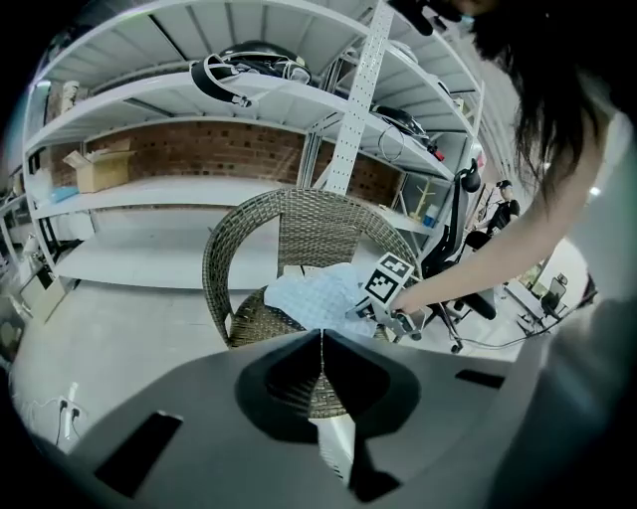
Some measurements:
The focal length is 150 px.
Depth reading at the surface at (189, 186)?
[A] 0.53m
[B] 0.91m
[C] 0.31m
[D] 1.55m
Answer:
A
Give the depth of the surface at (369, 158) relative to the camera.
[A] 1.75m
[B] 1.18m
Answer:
B
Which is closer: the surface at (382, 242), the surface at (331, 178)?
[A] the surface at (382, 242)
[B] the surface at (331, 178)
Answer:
A
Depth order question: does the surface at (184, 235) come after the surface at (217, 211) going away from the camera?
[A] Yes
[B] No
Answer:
B
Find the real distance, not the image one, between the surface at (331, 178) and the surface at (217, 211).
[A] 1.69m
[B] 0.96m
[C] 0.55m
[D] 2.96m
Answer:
B
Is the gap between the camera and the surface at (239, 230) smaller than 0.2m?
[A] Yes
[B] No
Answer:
B
